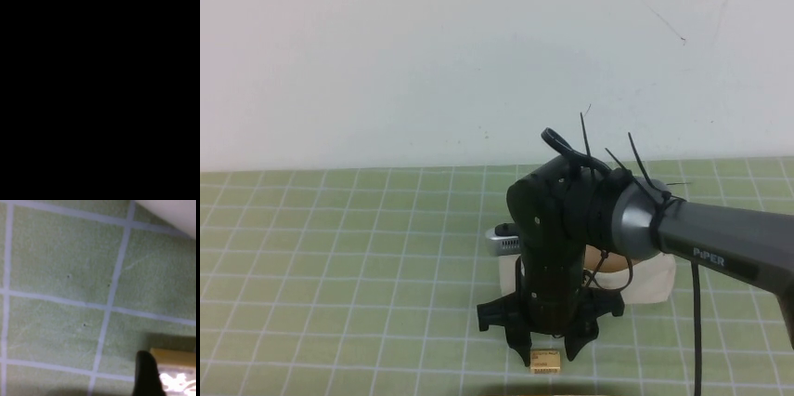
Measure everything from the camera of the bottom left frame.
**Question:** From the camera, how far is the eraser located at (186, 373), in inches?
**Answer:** 4 in.

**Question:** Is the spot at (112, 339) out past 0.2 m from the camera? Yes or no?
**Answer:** No.

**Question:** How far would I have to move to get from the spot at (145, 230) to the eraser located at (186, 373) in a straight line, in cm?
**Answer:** 7 cm.

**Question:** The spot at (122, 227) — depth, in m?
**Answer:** 0.10 m.

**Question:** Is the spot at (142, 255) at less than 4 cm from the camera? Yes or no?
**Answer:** No.

